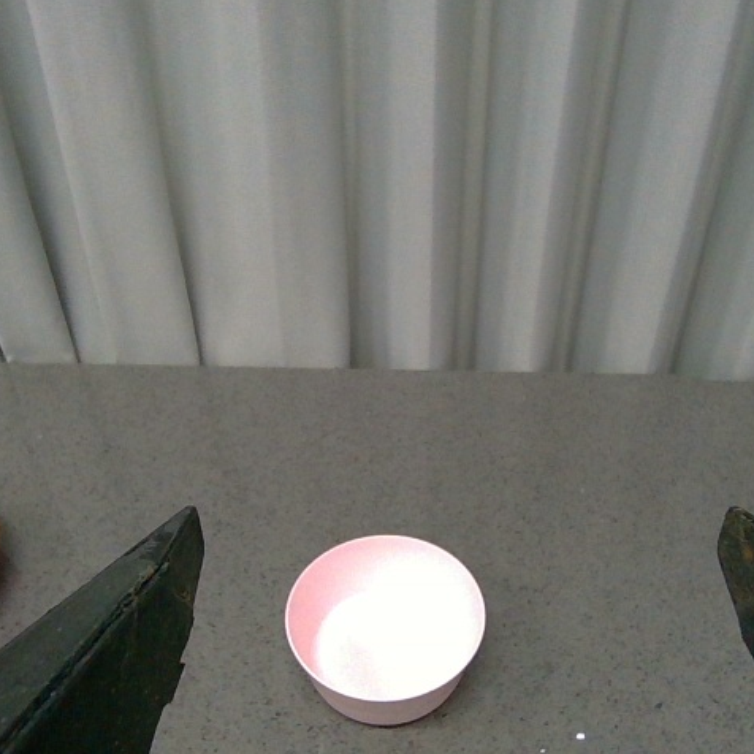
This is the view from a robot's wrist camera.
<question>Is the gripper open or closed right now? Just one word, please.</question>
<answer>Open</answer>
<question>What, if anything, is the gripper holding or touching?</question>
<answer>The gripper isn't holding or touching anything.</answer>
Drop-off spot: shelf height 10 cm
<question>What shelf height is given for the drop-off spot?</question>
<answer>10 cm</answer>
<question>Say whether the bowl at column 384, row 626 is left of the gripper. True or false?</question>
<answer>True</answer>
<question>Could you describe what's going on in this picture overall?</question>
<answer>A pale pink bowl sits empty on a speckled gray surface, with light gray curtains hanging behind it. Two dark, worn-looking gripper fingers reach in from the left and right edges, and a blurry reddish-brown shape is partly visible at the far left.</answer>
